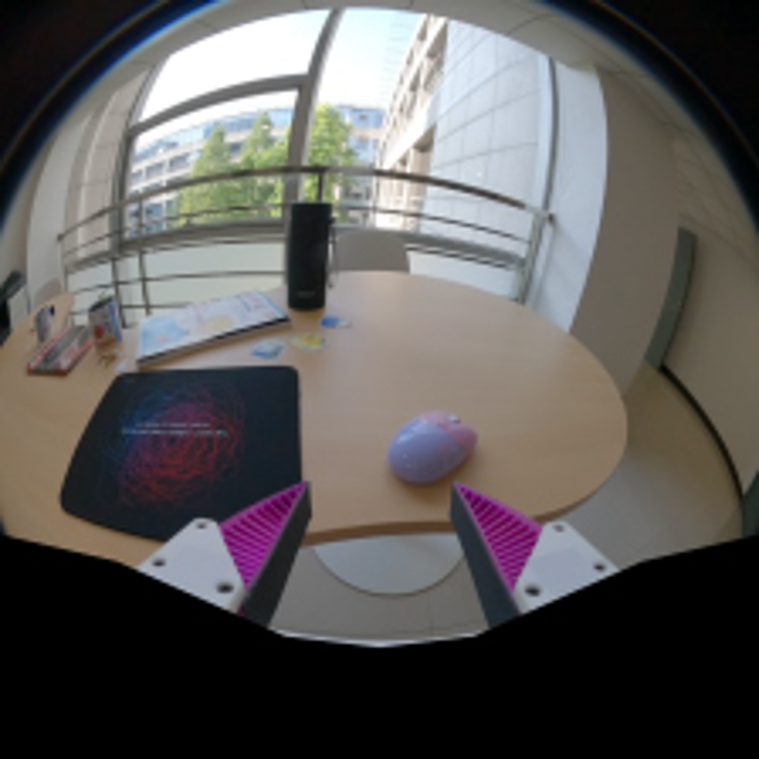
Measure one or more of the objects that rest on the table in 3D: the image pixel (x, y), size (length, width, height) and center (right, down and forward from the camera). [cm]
- purple computer mouse: [432, 445], [8.1, 5.6, 3.8], [5.0, 6.6, 27.1] cm

